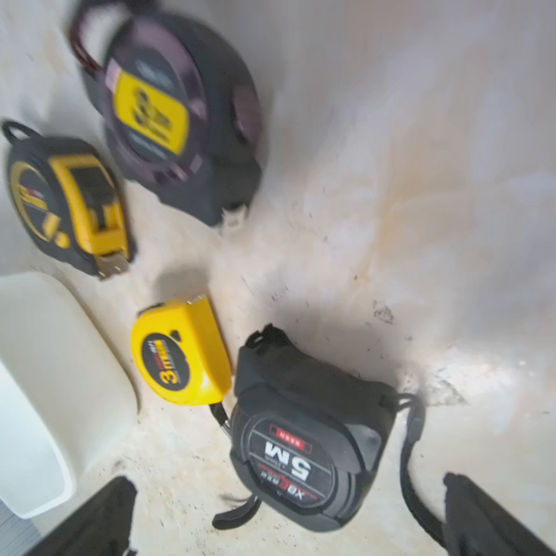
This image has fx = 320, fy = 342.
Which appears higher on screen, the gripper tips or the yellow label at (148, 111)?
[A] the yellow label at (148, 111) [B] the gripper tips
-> [A] the yellow label at (148, 111)
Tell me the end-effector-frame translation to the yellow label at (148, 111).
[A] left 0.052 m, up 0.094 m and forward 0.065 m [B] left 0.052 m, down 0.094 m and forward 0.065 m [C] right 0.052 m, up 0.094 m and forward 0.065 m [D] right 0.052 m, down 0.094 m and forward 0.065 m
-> [A] left 0.052 m, up 0.094 m and forward 0.065 m
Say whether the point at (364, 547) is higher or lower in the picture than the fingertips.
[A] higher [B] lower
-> [B] lower
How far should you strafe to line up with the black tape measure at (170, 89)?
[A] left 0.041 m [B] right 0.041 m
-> [A] left 0.041 m
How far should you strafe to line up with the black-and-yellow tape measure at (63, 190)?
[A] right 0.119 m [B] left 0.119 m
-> [B] left 0.119 m
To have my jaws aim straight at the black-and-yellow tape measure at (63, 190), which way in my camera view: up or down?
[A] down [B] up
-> [B] up
